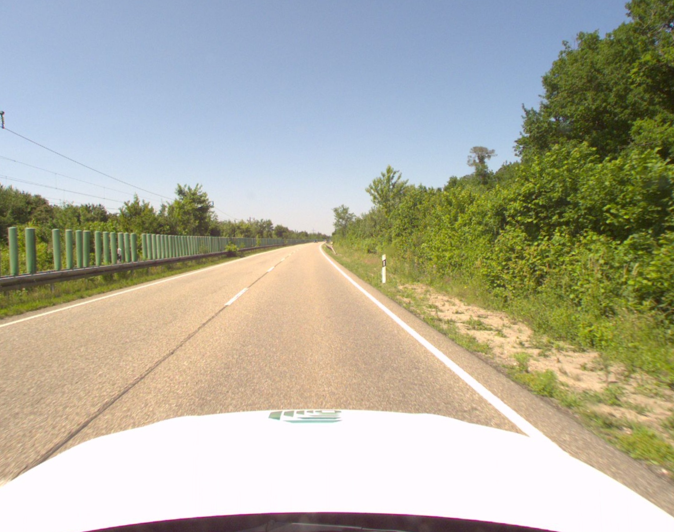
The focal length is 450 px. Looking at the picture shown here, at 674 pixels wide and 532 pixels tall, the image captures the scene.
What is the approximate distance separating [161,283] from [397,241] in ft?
49.8

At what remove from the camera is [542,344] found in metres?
7.04

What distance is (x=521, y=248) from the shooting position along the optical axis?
12.5m

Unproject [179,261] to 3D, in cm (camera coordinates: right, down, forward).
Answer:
(-952, -24, 2597)

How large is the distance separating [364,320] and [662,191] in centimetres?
541

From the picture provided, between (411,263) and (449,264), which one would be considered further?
(411,263)

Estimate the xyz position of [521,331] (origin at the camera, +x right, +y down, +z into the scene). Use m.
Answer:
(3.24, 1.14, 8.41)

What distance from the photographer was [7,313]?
8.91 m

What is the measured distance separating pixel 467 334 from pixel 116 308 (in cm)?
752

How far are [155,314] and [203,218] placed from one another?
110 ft

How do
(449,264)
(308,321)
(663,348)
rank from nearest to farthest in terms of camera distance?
1. (663,348)
2. (308,321)
3. (449,264)

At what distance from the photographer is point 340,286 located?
1502cm

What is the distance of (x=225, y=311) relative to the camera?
950 cm

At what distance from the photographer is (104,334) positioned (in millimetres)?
7133

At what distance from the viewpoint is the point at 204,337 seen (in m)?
7.03

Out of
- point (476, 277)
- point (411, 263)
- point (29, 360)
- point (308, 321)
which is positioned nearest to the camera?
point (29, 360)

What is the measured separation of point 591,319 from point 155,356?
22.5 feet

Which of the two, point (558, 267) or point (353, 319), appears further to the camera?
point (558, 267)

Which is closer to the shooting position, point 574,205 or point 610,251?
point 610,251

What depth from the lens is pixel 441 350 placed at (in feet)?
20.9

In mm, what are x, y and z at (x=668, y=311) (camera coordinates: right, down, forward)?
(4199, 554, 6184)

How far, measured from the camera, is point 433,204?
25404 millimetres

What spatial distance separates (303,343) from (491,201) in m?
10.4
